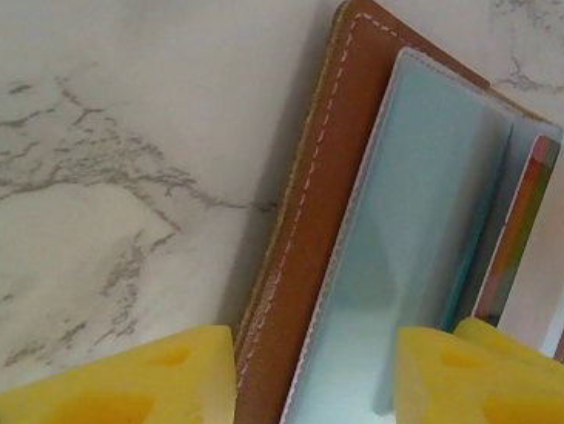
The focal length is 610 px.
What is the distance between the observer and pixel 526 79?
6.44 inches

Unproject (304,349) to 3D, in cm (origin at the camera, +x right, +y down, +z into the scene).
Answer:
(0.5, 2.7, 12.1)

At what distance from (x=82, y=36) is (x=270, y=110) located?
0.121 ft

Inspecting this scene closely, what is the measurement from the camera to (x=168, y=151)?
0.100 meters

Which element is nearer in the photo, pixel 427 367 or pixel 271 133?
pixel 427 367

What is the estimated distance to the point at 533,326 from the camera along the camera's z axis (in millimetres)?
171

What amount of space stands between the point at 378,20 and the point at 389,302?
2.34 inches

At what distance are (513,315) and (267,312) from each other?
0.260 ft

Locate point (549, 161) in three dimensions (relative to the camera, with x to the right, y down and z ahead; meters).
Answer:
(0.066, -0.013, 0.145)

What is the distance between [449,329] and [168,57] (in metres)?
0.095

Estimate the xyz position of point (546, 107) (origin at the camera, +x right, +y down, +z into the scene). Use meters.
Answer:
(0.079, -0.031, 0.175)

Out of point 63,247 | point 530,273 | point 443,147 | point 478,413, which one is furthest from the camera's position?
point 530,273

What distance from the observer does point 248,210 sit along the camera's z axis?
0.377ft

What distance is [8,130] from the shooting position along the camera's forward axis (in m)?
0.084

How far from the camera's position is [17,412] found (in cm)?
6.9

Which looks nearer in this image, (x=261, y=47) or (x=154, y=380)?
(x=154, y=380)

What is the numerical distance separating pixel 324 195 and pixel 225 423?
4.4cm

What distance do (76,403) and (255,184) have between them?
53 millimetres

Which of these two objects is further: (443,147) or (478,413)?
(443,147)

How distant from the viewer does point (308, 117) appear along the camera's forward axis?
0.113m

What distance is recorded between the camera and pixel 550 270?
16.6cm

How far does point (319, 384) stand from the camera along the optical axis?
12.6cm

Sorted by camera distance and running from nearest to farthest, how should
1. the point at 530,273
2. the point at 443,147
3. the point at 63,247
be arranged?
the point at 63,247 < the point at 443,147 < the point at 530,273
